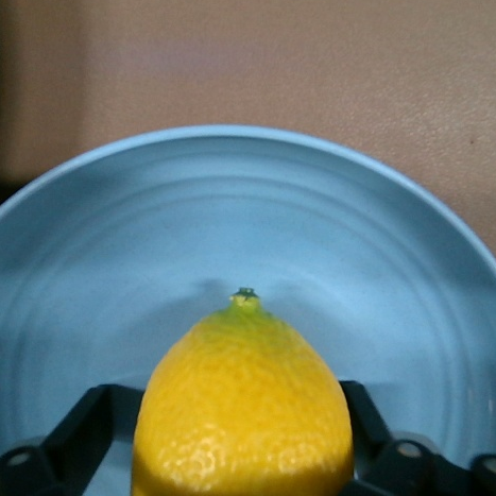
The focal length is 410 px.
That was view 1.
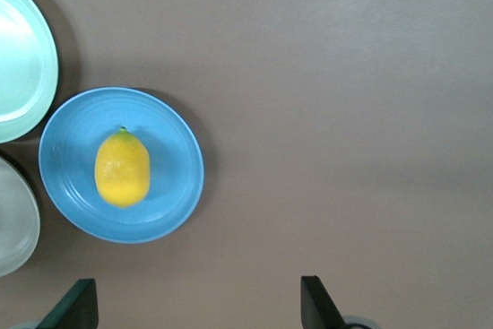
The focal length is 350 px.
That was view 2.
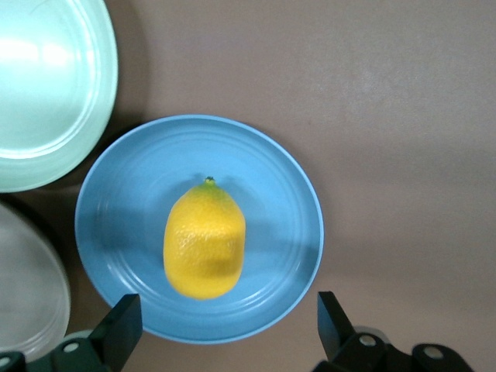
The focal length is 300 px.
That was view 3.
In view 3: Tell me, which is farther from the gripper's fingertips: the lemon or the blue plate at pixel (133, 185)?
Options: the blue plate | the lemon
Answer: the blue plate
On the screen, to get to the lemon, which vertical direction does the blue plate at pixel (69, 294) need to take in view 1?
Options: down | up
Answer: down
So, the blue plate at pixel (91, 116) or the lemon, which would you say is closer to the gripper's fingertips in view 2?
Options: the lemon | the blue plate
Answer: the lemon
